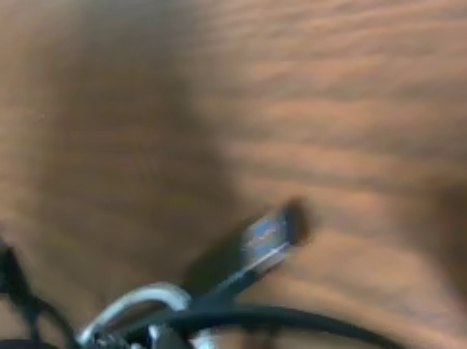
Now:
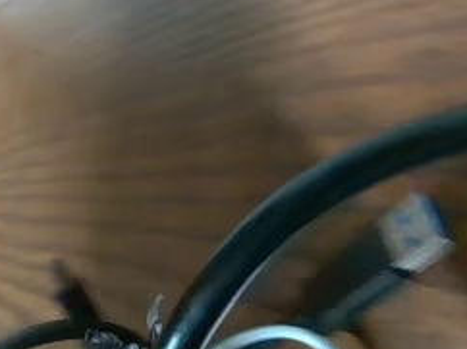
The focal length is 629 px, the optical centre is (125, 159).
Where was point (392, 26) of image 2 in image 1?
[278, 47]
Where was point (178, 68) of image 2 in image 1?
[117, 54]
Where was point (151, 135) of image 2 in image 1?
[89, 112]
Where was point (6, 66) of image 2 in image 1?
out of view
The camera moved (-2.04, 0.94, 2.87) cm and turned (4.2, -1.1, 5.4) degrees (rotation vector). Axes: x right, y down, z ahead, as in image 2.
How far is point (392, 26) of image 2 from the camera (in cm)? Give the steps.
Match in image 1: (278, 47)
Lens distortion: small
With the camera's turn undone = (278, 47) rotated by (-4.2, 1.1, -5.4) degrees = (280, 79)
Parallax in x = 280 - 392 = -112 px
Pixels from centre = 280 - 125 = 155 px
Depth = (focal length * move right - pixels from centre * move ahead) / parallax = (629 * (-2.04) - 155 * 2.87) / (-112) = (-1283.16 - 444.85) / (-112) = -1728.01 / (-112) = 15.4 cm
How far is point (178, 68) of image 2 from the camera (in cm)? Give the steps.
Match in image 1: (117, 54)
Lens distortion: small
With the camera's turn undone = (117, 54) rotated by (-4.2, 1.1, -5.4) degrees = (121, 101)
Parallax in x = 121 - 178 = -57 px
Pixels from centre = 121 - 125 = -4 px
Depth = (focal length * move right - pixels from centre * move ahead) / parallax = (629 * (-2.04) - (-4) * 2.87) / (-57) = (-1283.16 - (-11.48)) / (-57) = -1271.68 / (-57) = 22.3 cm
